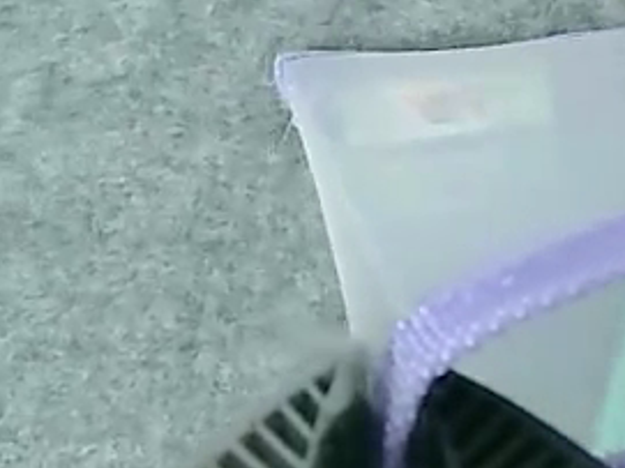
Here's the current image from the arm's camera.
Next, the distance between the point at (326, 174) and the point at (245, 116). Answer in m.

0.032 m.

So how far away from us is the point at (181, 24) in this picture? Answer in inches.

12.8 in.

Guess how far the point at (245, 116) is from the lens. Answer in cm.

31.8 cm.

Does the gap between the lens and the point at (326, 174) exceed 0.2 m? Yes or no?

Yes.

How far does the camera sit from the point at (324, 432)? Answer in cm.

11.2 cm.

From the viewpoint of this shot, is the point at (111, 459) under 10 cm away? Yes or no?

No.

